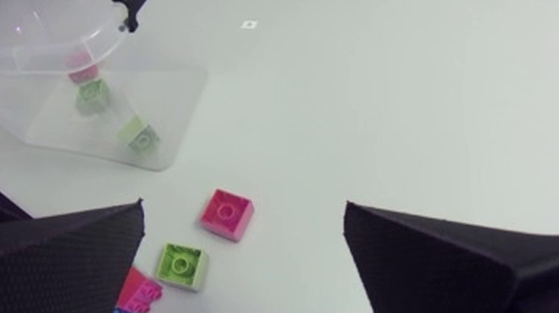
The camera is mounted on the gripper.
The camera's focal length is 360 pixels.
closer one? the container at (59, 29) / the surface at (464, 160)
The surface at (464, 160)
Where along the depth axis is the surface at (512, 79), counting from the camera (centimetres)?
34.7 cm
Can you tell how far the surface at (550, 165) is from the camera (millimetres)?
286 mm
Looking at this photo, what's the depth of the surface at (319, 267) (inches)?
10.6 in
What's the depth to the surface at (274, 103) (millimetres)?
363 mm
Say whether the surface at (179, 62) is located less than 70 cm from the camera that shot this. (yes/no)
Yes
